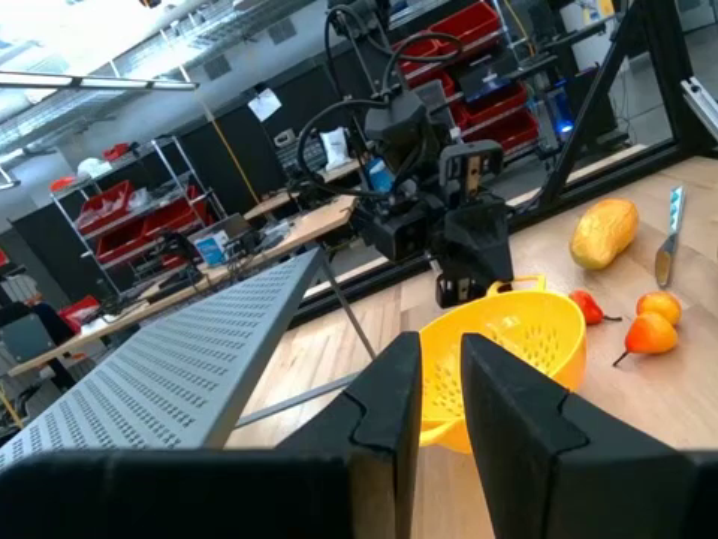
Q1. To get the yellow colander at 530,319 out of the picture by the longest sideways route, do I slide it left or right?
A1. left

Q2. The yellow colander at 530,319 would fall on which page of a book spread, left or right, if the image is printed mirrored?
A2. left

